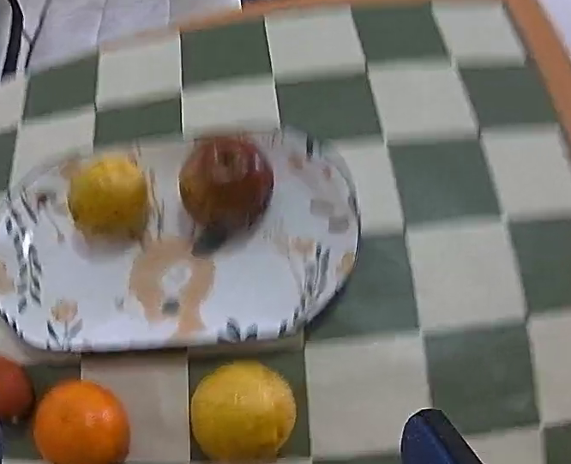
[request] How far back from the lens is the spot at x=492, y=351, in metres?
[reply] 0.33 metres, roughly.
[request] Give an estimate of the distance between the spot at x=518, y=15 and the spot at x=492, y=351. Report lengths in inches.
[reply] My estimate is 13 inches.
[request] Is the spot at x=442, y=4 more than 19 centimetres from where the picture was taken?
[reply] yes
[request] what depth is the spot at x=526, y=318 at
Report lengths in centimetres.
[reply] Close to 34 centimetres.
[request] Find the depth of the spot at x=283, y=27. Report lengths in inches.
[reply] Approximately 18 inches.
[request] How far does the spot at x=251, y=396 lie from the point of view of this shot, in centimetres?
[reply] Close to 28 centimetres.
